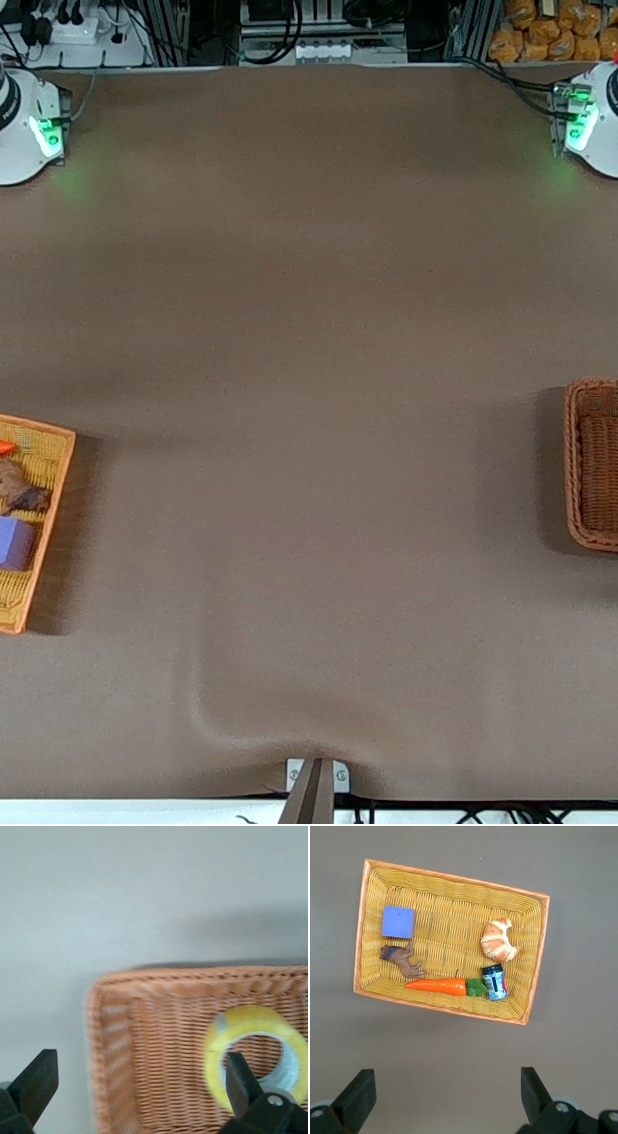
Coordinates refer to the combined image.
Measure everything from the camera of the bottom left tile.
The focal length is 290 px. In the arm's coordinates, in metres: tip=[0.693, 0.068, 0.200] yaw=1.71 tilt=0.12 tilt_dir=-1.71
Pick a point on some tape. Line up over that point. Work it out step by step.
Tape: pixel (291, 1046)
Spot straight below the gripper: (170, 1002)
Offset right in the picture ≈ 0.129 m
Offset up in the picture ≈ -0.037 m
Picture right, in the arm's axes = (cos(yaw), sin(yaw)) = (cos(1.71), sin(1.71)) = (-0.139, 0.990)
Picture up, in the arm's axes = (-sin(yaw), cos(yaw)) = (-0.990, -0.139)
Move = offset right × picture right + offset up × picture up = 0.129 × (-0.139, 0.990) + (-0.037) × (-0.990, -0.139) = (0.019, 0.133) m
New position = tip + move = (0.693, 0.068) + (0.019, 0.133) = (0.712, 0.201) m
Length of the move = √(0.019² + 0.133²) = 0.134 m
Lined up already (within 0.02 m)? 0.134 ≥ 0.02, so no
